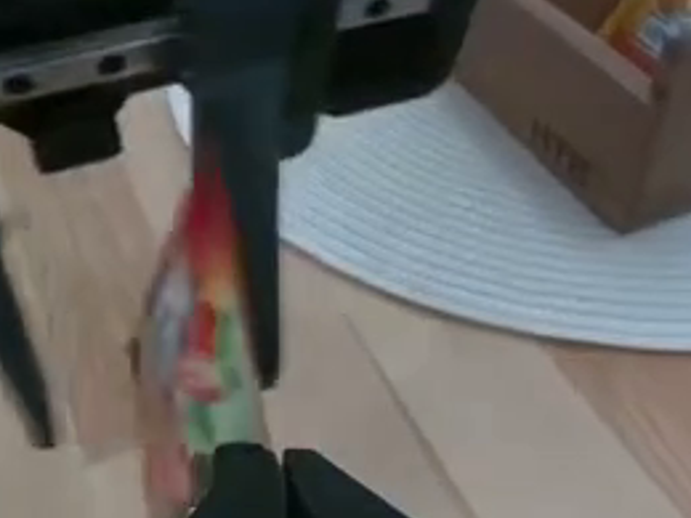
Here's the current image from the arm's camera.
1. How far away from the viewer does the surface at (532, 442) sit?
approximately 23.6 centimetres
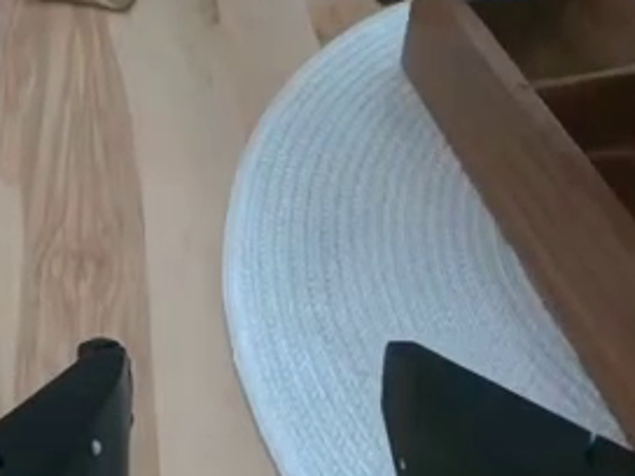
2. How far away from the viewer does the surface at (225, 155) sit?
approximately 31.0 centimetres
